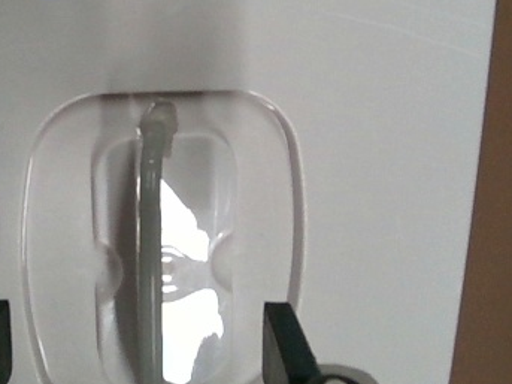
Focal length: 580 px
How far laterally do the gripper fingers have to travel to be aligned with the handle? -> 0.6 cm to the right, approximately.
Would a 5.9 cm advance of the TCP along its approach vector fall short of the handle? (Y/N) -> N
